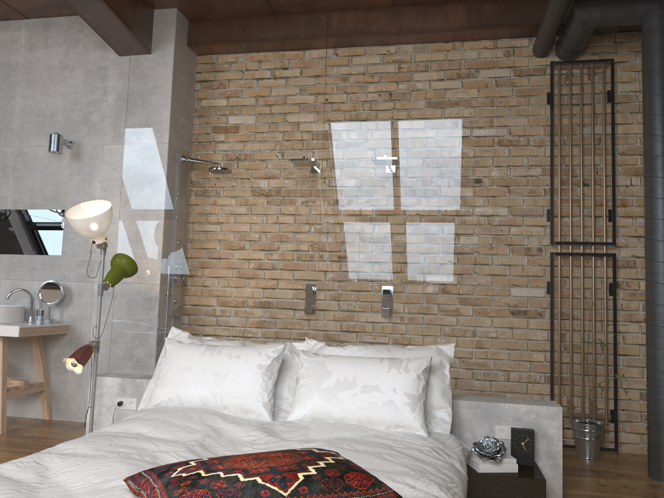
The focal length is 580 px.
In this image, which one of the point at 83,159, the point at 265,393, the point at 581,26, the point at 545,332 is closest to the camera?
the point at 265,393

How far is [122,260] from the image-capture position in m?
3.66

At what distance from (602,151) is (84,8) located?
394cm

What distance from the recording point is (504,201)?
3.44m

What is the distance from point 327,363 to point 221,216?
4.32ft

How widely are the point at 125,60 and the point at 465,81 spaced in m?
2.86

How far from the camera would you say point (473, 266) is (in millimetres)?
3438

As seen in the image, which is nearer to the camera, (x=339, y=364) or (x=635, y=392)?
(x=339, y=364)

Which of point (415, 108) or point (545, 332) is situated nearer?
point (545, 332)

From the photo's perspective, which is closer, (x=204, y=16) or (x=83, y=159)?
(x=204, y=16)

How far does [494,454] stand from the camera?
2.84 m

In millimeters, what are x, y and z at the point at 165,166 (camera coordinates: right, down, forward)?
(-1132, -560, 3898)

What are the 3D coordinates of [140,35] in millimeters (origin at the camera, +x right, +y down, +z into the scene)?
(-1343, -1493, 4031)

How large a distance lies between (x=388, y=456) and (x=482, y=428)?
3.43 ft

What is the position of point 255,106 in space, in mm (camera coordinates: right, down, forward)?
(-509, -943, 3811)

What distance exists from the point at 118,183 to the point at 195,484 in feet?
11.8

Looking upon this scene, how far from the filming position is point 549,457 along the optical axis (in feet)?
10.1

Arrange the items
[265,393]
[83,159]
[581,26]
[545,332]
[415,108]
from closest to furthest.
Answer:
[265,393]
[545,332]
[415,108]
[581,26]
[83,159]

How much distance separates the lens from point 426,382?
2.94 meters

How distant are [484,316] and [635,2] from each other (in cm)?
230

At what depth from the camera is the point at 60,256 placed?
15.4ft

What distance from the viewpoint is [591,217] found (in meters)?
4.25

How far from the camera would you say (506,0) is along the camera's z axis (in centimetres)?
355
